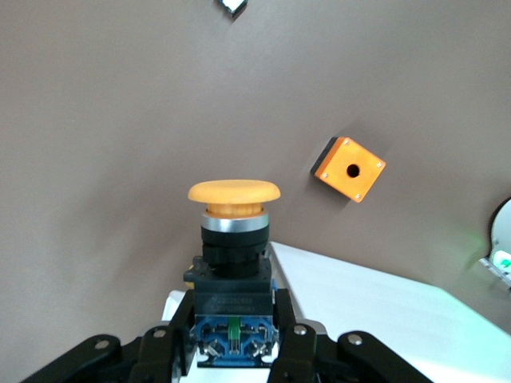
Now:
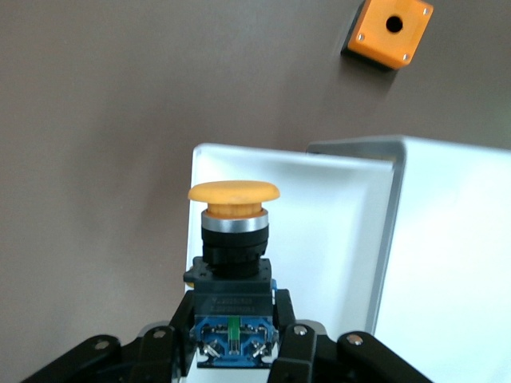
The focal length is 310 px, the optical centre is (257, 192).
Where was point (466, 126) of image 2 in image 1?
[401, 244]
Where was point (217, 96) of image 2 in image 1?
hidden
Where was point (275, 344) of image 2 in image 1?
moved
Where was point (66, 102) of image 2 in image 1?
[63, 171]
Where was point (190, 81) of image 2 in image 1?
[178, 172]
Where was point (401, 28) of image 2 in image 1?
[358, 174]
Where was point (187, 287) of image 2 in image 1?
hidden
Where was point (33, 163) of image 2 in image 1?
[22, 218]
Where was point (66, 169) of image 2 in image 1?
[52, 227]
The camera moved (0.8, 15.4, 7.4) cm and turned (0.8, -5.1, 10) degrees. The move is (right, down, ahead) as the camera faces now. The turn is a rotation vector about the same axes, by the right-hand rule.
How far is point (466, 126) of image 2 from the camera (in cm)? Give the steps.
Same point in image 1: (401, 244)
Lens distortion: small
Corrected for the turn = (401, 244) rotated by (-0.8, 5.1, -10) degrees = (444, 221)
Disparity in y = 221 - 126 = 95 px
Pixels from centre = 221 - 192 = 29 px
Depth = (focal length * move down - pixels from centre * move ahead) / disparity = (310 * 15.4 - 29 * 7.4) / 95 = (4774 - 214.6) / 95 = 4559.4 / 95 = 48.0 cm
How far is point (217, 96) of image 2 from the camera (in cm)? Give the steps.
Same point in image 1: hidden, so can't triangulate
Estimated depth: about 44.9 cm
